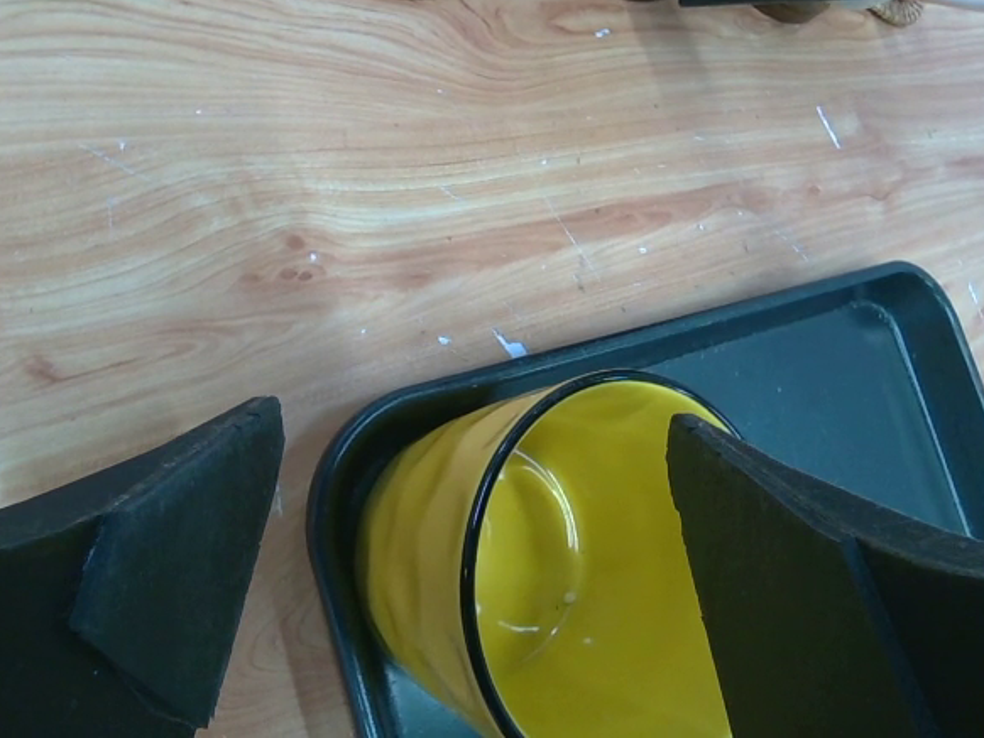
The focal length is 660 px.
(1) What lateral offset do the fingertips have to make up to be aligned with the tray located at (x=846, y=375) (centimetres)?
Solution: 18.0 cm right.
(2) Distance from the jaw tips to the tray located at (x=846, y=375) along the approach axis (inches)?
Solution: 4.5 in.
